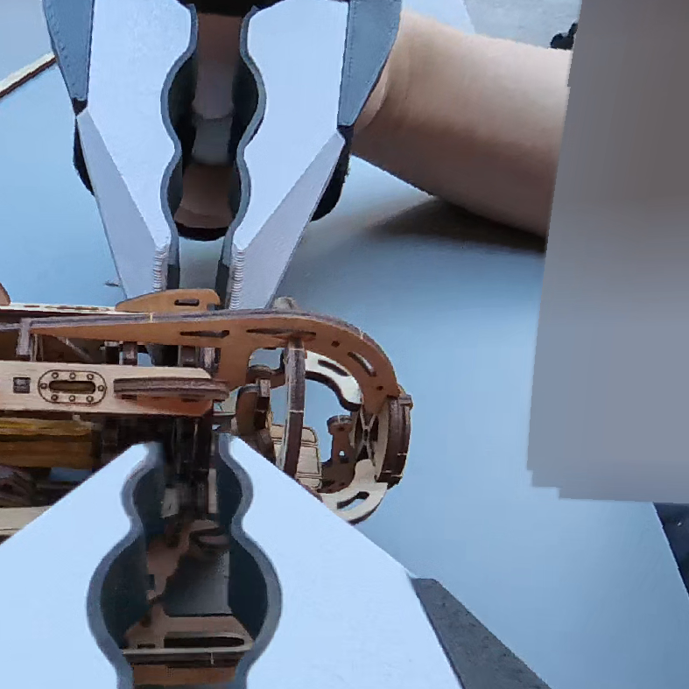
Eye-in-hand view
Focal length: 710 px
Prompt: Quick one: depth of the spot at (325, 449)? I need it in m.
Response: 0.244m

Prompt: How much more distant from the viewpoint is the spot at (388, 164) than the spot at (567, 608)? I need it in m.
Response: 0.126m

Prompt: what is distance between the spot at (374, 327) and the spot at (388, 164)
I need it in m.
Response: 0.084m

